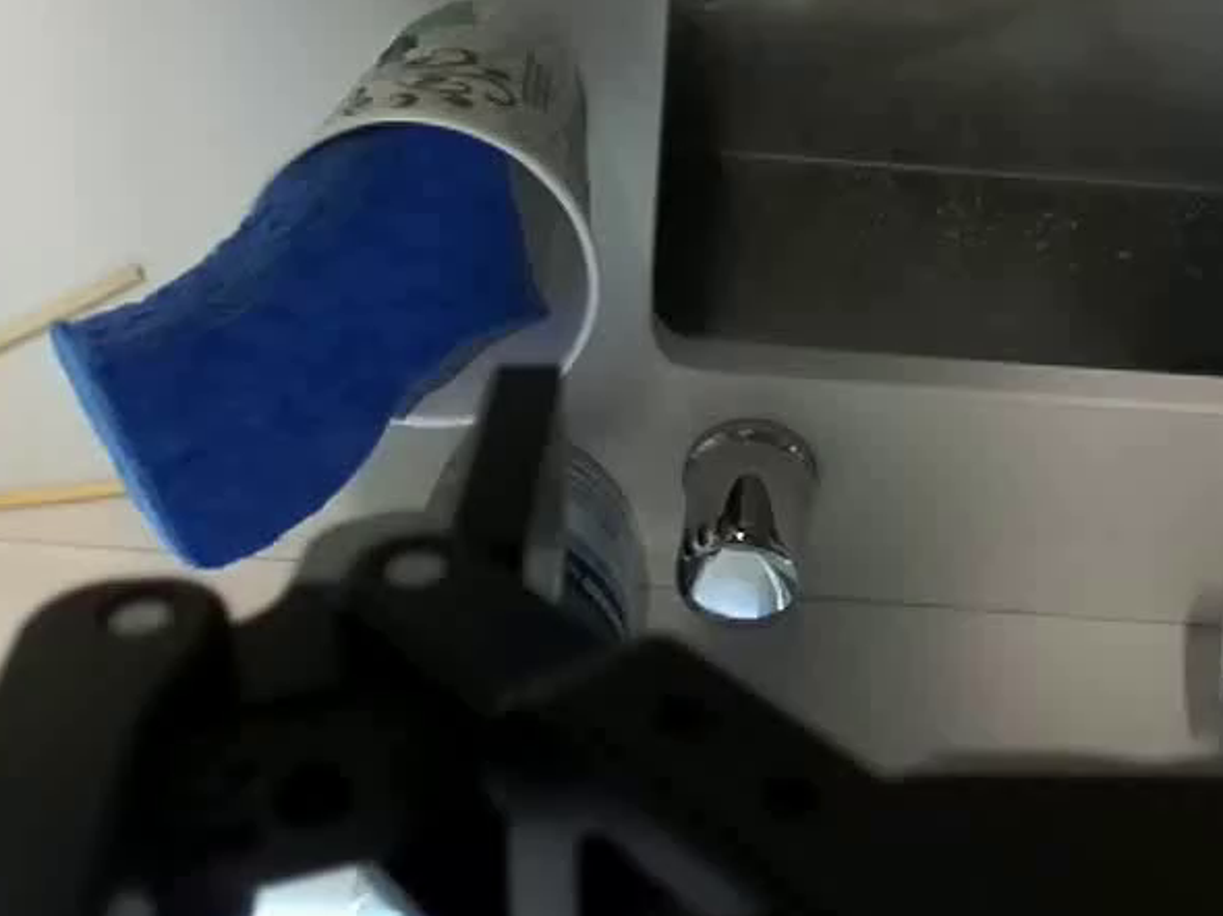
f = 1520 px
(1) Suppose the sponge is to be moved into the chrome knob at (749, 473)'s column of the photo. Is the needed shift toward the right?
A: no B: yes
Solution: B
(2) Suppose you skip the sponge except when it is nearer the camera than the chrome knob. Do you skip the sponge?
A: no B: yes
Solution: A
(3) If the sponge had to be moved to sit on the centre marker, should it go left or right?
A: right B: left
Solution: A
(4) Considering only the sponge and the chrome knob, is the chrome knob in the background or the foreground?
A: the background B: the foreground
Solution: A
